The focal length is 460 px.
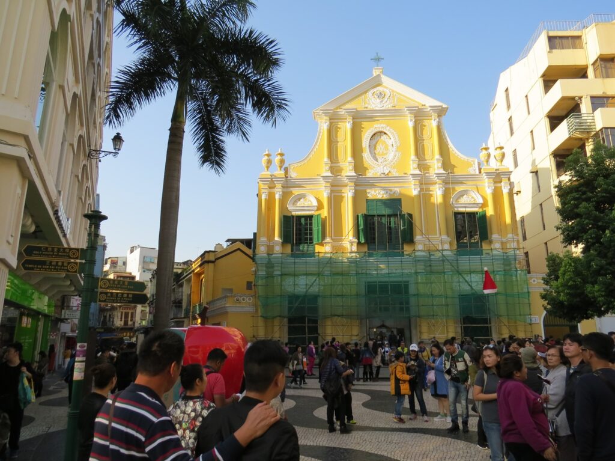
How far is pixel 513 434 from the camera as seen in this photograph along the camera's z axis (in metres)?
4.00

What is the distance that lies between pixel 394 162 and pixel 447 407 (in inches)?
756

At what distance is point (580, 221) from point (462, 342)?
276 inches

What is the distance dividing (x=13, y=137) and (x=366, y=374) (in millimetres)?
14893

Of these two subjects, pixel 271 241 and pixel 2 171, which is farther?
pixel 271 241

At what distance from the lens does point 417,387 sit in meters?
9.77

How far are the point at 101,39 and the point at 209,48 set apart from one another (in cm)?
768

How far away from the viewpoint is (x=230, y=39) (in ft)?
38.0

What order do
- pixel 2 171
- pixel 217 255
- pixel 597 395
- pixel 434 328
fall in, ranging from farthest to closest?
pixel 217 255
pixel 434 328
pixel 2 171
pixel 597 395

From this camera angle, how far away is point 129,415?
7.27ft

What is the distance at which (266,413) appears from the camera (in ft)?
6.92

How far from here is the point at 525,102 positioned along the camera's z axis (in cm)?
3158

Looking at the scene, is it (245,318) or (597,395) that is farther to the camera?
(245,318)

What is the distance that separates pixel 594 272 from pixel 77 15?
59.5 feet

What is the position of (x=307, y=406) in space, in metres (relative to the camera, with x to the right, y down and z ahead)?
(0.01, 4.42, 11.65)

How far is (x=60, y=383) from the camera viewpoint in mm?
17516

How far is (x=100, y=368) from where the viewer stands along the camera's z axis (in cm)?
429

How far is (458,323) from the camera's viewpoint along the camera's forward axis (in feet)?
78.8

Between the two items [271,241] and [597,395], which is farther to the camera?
[271,241]

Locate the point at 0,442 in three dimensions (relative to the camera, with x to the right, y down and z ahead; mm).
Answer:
(-3611, 2497, 5457)

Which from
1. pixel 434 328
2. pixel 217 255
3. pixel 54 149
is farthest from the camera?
pixel 217 255

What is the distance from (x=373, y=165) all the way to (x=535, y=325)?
12234 mm

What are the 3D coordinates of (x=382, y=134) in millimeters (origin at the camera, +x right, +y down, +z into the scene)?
(4509, -5748, 27719)
